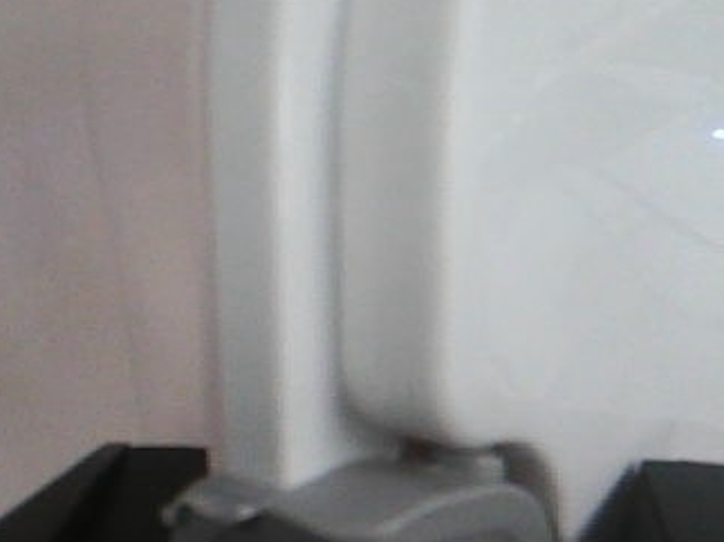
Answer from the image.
I need to know if the white bin at x=617, y=139 is closer than 4.9 cm to the camera. (yes/no)

no

what is distance of point x=149, y=276 to the camera
(in cm)

11 cm

Taking point x=514, y=390 as the closer one, how much farther is point x=687, y=263, in cm?

2 cm

